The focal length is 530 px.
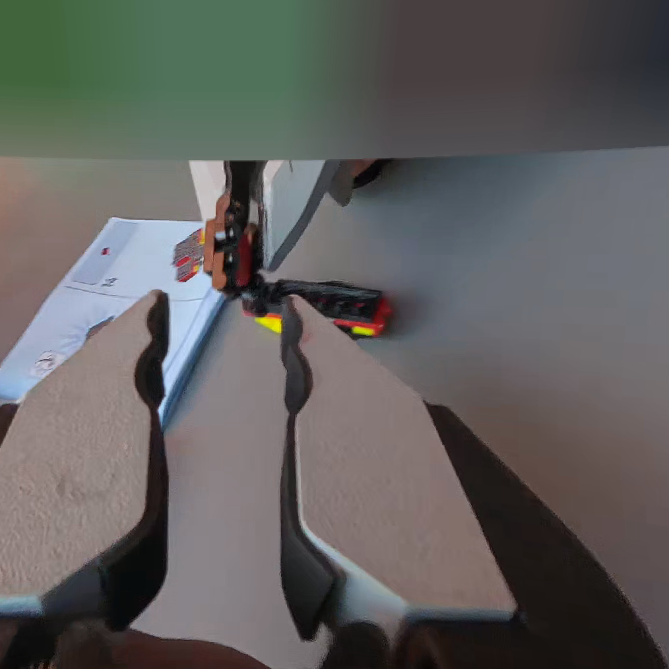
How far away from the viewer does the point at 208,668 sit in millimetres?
158

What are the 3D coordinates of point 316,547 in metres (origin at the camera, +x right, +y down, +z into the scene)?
(-0.003, 0.028, 0.070)

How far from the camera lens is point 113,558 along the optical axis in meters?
0.063

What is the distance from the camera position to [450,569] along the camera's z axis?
0.071 metres

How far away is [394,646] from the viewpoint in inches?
2.63

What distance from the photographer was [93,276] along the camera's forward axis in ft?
0.919

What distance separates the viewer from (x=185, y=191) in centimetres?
32.4

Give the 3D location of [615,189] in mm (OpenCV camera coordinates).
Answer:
(123, -66, 279)

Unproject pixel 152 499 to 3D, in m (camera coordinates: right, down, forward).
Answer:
(-0.027, 0.024, 0.072)

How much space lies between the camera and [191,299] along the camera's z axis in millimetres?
256

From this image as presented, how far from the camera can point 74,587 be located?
59 millimetres

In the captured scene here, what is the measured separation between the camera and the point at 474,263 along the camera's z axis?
0.259 m
